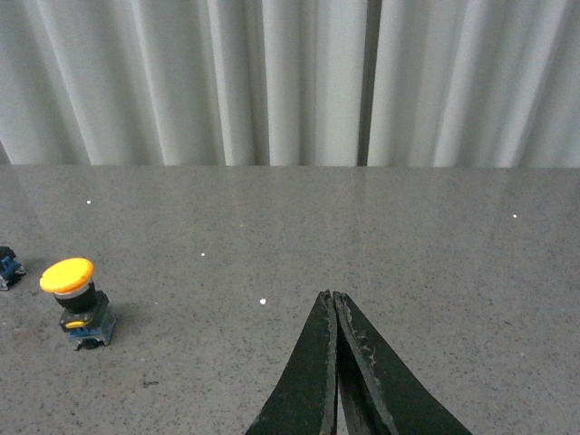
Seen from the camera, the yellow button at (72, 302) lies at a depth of 0.290 m.
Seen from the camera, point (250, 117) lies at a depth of 0.643 m.
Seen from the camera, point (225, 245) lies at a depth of 0.447 m.
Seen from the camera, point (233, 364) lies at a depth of 0.302 m.
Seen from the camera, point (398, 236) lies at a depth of 0.458 m.
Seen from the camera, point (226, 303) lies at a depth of 0.363 m.
